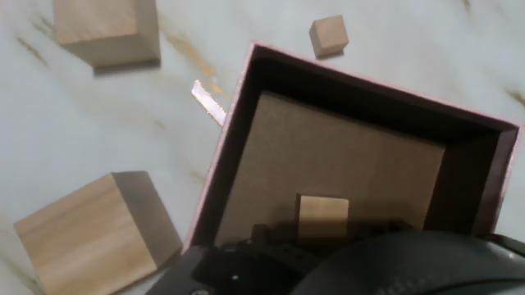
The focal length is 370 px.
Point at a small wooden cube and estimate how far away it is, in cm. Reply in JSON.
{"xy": [101, 238], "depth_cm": 20.2}
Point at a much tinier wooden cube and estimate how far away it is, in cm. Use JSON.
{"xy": [329, 37], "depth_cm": 24.3}
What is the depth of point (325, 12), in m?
0.265
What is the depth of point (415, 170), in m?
0.254
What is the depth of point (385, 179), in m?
0.253
